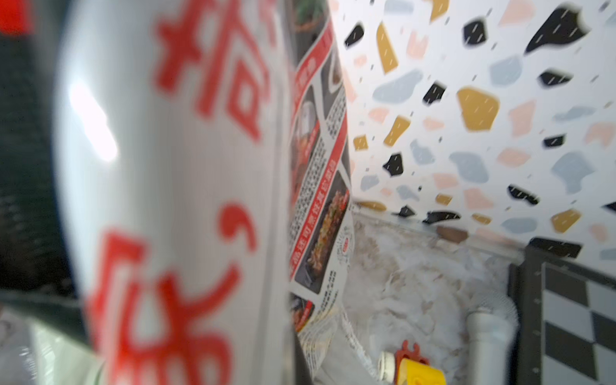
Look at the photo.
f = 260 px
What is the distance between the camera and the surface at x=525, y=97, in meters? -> 0.337 m
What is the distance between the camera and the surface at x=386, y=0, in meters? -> 0.322 m
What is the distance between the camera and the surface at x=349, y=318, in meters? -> 0.350 m
